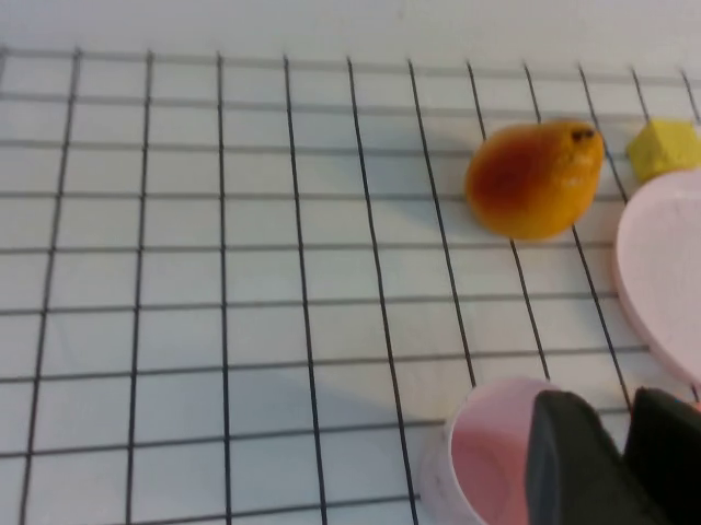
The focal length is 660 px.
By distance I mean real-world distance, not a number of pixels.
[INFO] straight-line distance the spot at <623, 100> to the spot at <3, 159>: 46.7 centimeters.
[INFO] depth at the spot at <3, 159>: 42.8 centimeters.
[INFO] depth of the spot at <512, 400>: 34.1 centimeters.
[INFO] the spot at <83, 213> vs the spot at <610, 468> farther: The spot at <83, 213>.
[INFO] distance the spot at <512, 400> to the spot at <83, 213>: 28.0 centimeters.
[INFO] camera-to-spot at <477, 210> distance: 44.9 centimeters.
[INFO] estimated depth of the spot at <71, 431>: 35.4 centimeters.
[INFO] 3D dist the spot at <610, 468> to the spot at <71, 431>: 32.8 centimeters.
